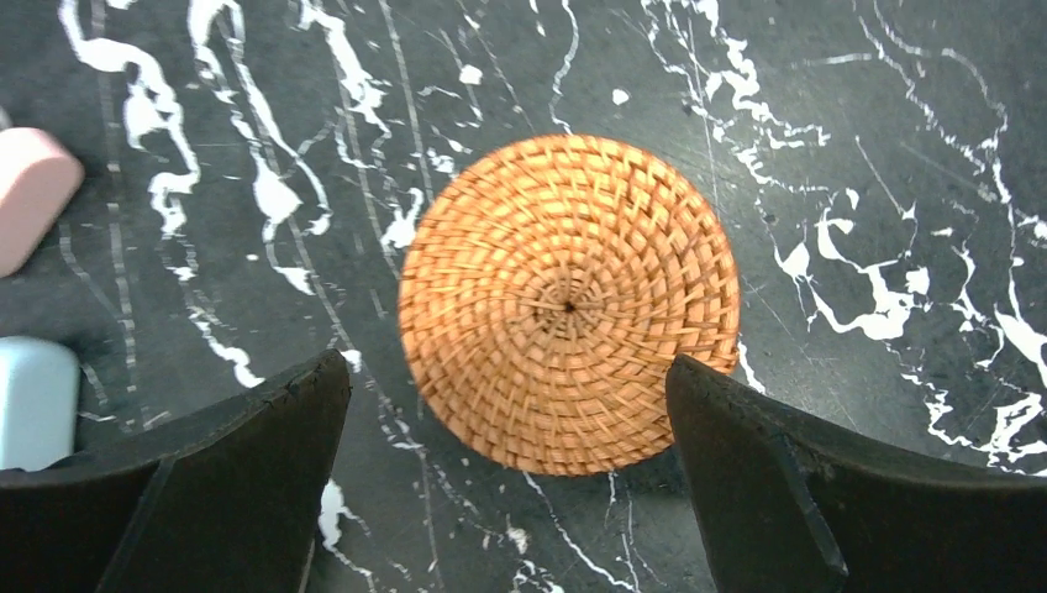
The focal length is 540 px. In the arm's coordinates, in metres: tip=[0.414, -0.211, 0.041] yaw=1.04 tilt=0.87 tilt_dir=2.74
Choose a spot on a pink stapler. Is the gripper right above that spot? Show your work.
Pink stapler: at (41, 172)
Going straight down, the gripper lands at: (510, 361)
Error right in the picture ≈ -0.165 m
Error up in the picture ≈ 0.062 m
Picture right, in the arm's axes = (cos(yaw), sin(yaw)) = (cos(1.04), sin(1.04)) = (0.506, 0.862)
Picture up, in the arm's axes = (-sin(yaw), cos(yaw)) = (-0.862, 0.506)
Move = error right × picture right + error up × picture up = -0.165 × (0.506, 0.862) + 0.062 × (-0.862, 0.506) = (-0.137, -0.111) m
Goal = tip + move = (0.414, -0.211) + (-0.137, -0.111) = (0.277, -0.322) m
Distance to move = √((-0.137)² + (-0.111)²) = 0.176 m
Lined up (within 0.02 m)? 0.176 ≥ 0.02, so no
